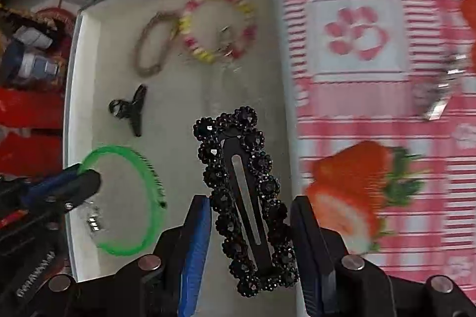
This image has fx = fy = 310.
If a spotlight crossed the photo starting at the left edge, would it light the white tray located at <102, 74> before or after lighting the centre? before
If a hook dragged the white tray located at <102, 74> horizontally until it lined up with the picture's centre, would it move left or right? right
